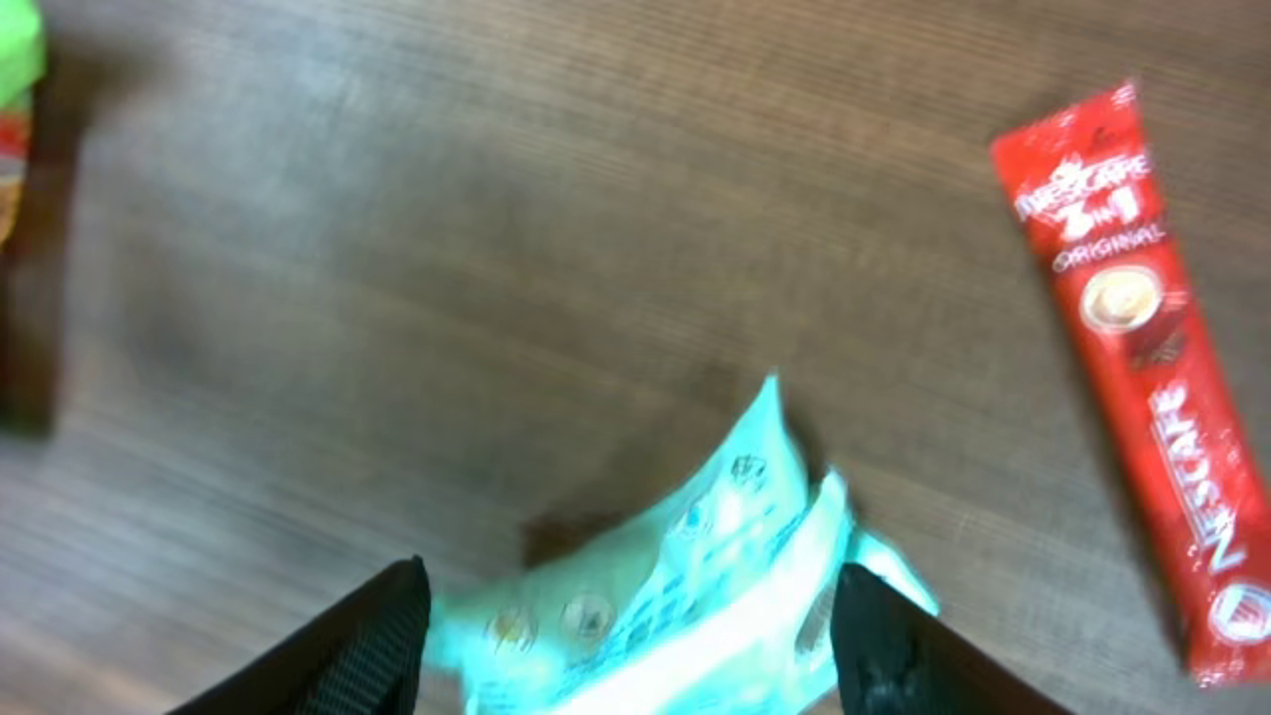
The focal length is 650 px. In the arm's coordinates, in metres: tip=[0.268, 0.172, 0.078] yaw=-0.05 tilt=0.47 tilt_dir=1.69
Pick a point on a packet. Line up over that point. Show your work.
Packet: at (1075, 165)
Where the gripper would land: (657, 488)
Gap right in the image ≈ 0.112 m
Gap up in the image ≈ 0.090 m
Image right, in the arm's axes = (cos(yaw), sin(yaw)) = (cos(-0.05), sin(-0.05)) = (0.999, -0.050)
Image up, in the arm's axes = (-sin(yaw), cos(yaw)) = (0.050, 0.999)
Move = gap right * image right + gap up * image up = 0.112 * (0.999, -0.050) + 0.090 * (0.050, 0.999) = (0.116, 0.084) m
New position = tip + move = (0.268, 0.172) + (0.116, 0.084) = (0.384, 0.256) m
Length of the move = sqrt(0.116^2 + 0.084^2) = 0.143 m
Lined up already (within 0.02 m)? 0.143 >= 0.02, so no
